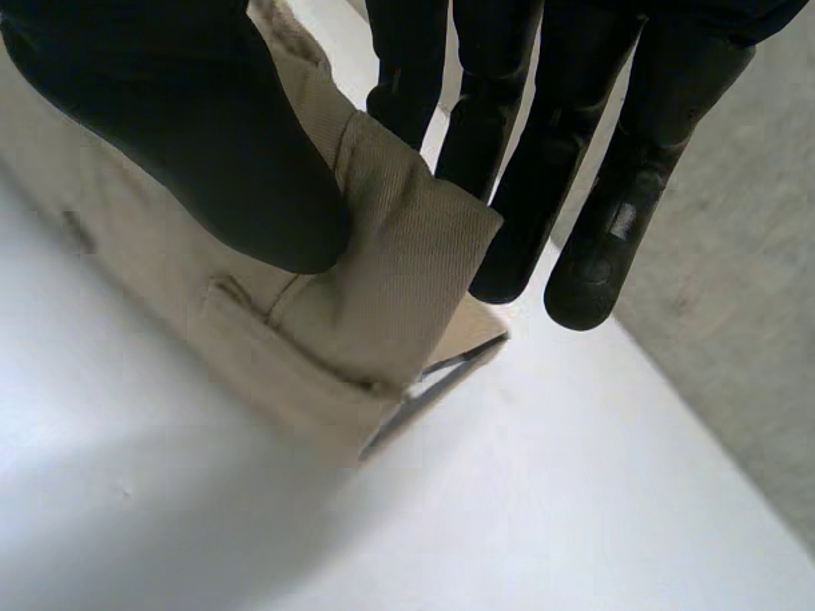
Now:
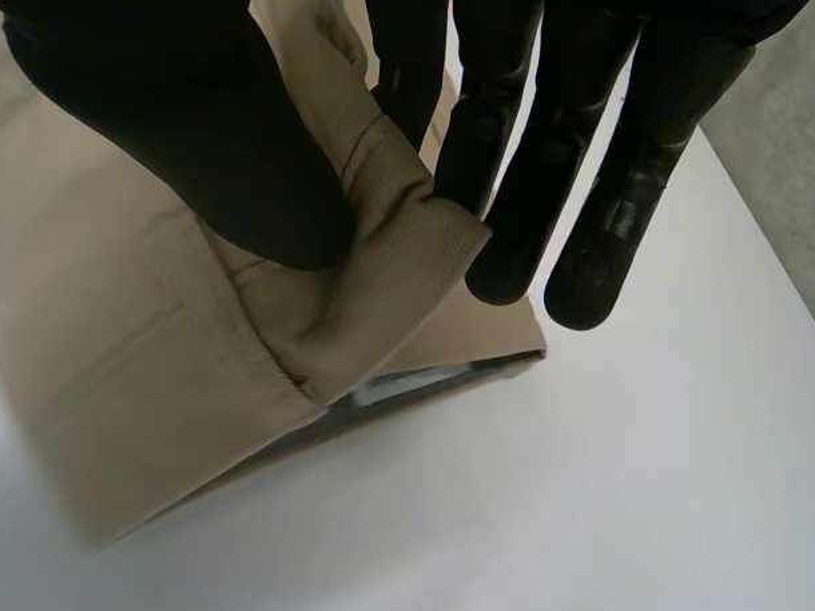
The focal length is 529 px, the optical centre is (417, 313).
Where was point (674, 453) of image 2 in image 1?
[612, 573]
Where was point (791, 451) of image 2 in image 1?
[703, 536]
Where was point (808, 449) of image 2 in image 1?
[716, 529]
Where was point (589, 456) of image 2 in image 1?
[539, 604]
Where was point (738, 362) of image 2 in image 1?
[638, 458]
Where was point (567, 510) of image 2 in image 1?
out of view
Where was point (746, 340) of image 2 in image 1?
[638, 434]
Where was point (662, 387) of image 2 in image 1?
[584, 504]
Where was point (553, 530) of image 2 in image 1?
out of view
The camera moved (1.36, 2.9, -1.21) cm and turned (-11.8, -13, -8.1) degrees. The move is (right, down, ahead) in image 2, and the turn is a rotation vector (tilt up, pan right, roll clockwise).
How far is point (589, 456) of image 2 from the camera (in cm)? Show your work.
Match in image 1: (539, 604)
Lens distortion: small
Without the rotation = (539, 604) rotated by (11.8, 13, 8.1) degrees = (621, 511)
Parallax in y = 511 − 456 = 55 px
Pixels from centre = 511 − 313 = 198 px
Depth = (focal length × move down − pixels from centre × move ahead) / parallax = (529 × 2.9 − 198 × (-1.21)) / 55 = (1534.1 − (-239.58)) / 55 = 1773.68 / 55 = 32.2 cm
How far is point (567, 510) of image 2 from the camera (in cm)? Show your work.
Match in image 1: out of view, so can't triangulate
Depth ≈ 28.8 cm
